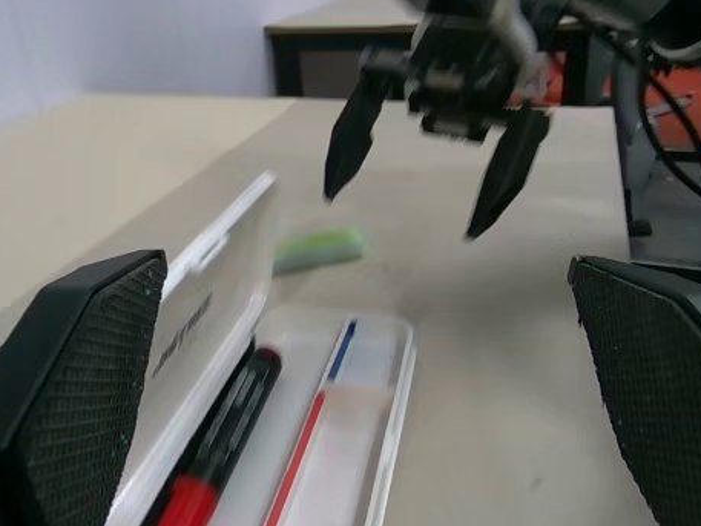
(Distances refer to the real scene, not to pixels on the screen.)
- How distant is the spot at pixel [658, 443] from the spot at pixel [376, 289]?
- 305 millimetres
- Looking at this photo, what's the depth of the spot at pixel [301, 496]?
- 246 millimetres
- For the spot at pixel [376, 289] and the spot at pixel [187, 335], which is farther from the camera?
- the spot at pixel [376, 289]
- What's the camera's distance to the spot at pixel [658, 443]?
- 80 millimetres
